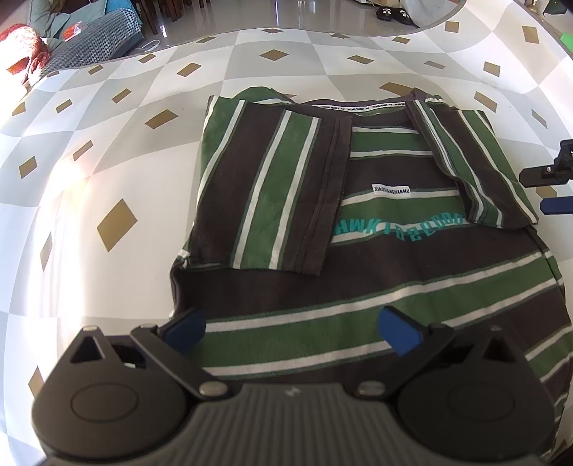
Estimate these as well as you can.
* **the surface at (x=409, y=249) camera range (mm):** 197
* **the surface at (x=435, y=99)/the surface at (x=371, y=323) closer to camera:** surface at (x=371, y=323)
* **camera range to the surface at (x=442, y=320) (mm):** 169
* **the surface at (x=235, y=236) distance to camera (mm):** 208
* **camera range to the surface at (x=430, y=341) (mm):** 79
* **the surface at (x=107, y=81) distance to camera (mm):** 443
